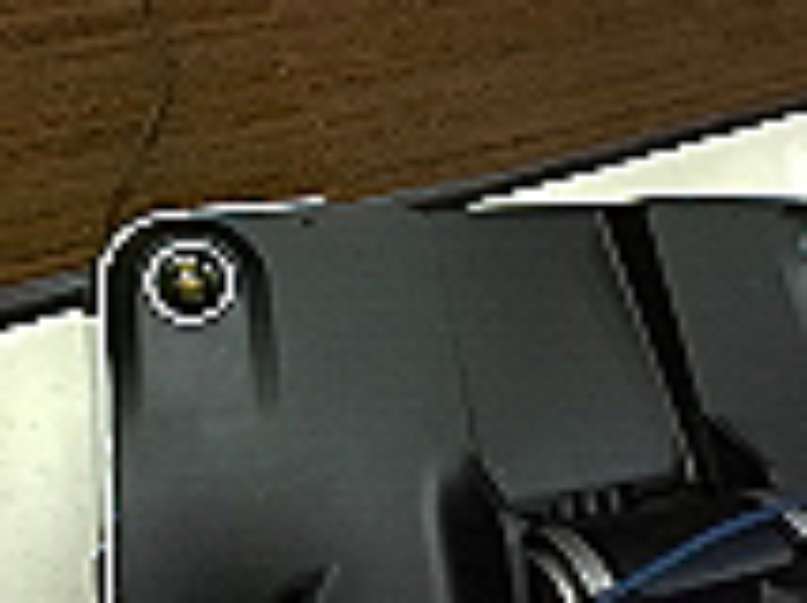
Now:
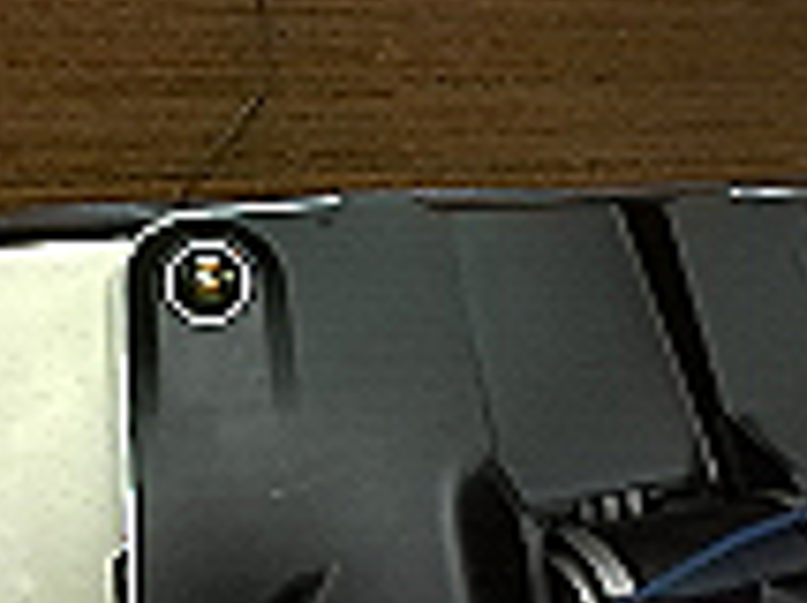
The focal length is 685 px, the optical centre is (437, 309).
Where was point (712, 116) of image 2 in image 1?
[627, 68]
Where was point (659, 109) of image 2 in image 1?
[574, 70]
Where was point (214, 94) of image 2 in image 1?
[118, 143]
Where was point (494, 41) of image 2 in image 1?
[395, 31]
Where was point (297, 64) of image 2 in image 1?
[199, 94]
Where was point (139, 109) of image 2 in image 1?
[39, 176]
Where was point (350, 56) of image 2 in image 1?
[252, 77]
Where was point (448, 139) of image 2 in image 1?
[369, 144]
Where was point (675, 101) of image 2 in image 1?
[588, 60]
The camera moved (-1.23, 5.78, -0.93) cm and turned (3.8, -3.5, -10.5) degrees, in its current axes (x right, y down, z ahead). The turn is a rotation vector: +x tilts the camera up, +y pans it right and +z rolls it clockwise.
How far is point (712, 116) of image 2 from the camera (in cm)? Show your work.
In image 1: (627, 68)
Lens distortion: small
With the camera's turn undone = (627, 68) rotated by (-3.8, 3.5, 10.5) degrees = (706, 155)
Disparity in y = 155 - 116 = 39 px
Pixels from centre = 155 - 309 = -154 px
Depth = (focal length * move down - pixels from centre * move ahead) / disparity = (685 * 5.78 - (-154) * (-0.93)) / 39 = (3959.3 - 143.22) / 39 = 3816.08 / 39 = 97.8 cm
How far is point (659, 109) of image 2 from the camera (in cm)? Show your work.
In image 1: (574, 70)
Lens distortion: small
With the camera's turn undone = (574, 70) rotated by (-3.8, 3.5, 10.5) degrees = (652, 149)
Disparity in y = 149 - 109 = 40 px
Pixels from centre = 149 - 309 = -160 px
Depth = (focal length * move down - pixels from centre * move ahead) / disparity = (685 * 5.78 - (-160) * (-0.93)) / 40 = (3959.3 - 148.8) / 40 = 3810.5 / 40 = 95.3 cm
